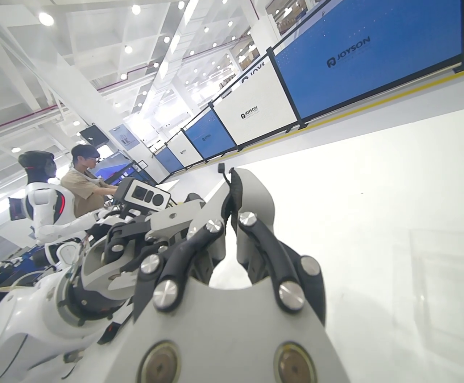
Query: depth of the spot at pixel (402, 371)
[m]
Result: 0.132 m
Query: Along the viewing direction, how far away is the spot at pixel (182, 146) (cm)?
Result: 365.0 cm
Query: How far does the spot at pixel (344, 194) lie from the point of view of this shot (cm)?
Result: 30.7 cm
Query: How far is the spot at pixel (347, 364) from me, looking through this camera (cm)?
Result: 15.3 cm
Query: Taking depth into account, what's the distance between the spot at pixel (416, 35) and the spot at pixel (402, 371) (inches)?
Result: 92.0 in
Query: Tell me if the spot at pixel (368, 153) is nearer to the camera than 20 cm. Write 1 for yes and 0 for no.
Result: 0
